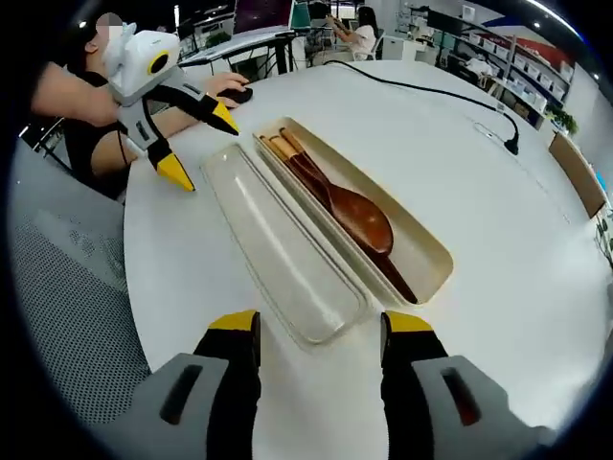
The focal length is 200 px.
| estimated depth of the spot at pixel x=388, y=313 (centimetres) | 9.9 |
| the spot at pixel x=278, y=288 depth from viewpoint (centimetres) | 13.7 |
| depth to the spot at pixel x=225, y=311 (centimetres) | 12.8 |
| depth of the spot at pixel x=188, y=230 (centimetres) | 16.8 |
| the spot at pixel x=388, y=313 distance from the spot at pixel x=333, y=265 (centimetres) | 5.6 |
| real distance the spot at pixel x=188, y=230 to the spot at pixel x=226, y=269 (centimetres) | 6.5 |
